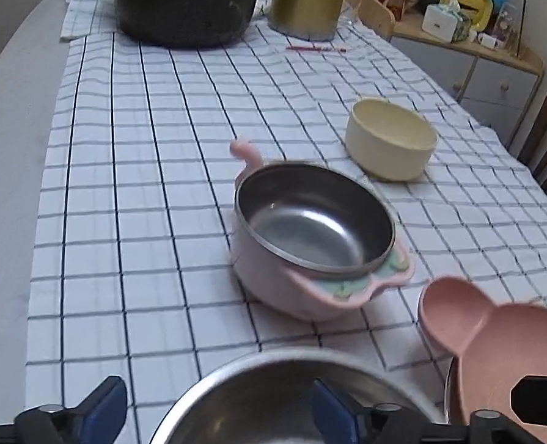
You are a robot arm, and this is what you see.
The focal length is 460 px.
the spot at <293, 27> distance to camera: 33.8 inches
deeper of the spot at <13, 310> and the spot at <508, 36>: the spot at <508, 36>
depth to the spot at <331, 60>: 31.9 inches
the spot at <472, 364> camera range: 12.3 inches
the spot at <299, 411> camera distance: 10.9 inches
